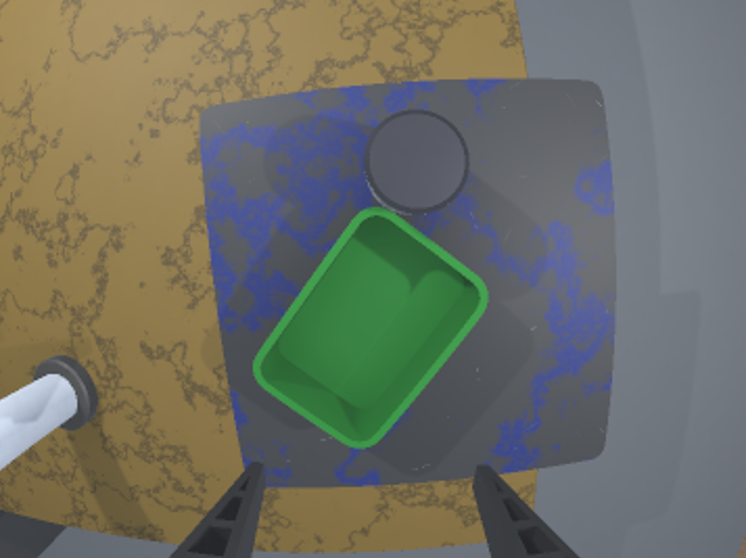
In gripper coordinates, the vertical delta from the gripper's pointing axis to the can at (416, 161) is 10.1 cm up.
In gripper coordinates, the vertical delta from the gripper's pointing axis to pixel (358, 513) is 27.0 cm down.
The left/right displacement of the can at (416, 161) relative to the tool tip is 3.8 cm right.
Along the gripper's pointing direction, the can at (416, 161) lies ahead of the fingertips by 19.1 cm.
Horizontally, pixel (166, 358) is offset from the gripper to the left.
